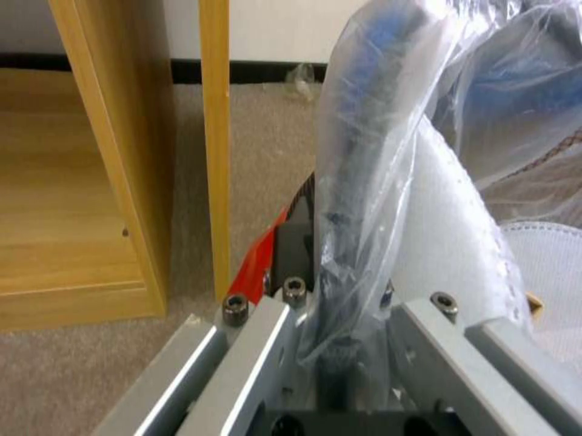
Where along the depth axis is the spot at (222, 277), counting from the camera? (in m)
Looks like 0.466 m.

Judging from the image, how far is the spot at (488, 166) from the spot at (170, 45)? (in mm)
They're about 761 mm apart.

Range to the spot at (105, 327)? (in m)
It's 0.482 m away.

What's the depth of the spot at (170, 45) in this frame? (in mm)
The depth is 740 mm.

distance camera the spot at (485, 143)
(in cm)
Roughly 17.2 cm from the viewpoint.

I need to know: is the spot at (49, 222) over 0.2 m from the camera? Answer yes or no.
Yes.

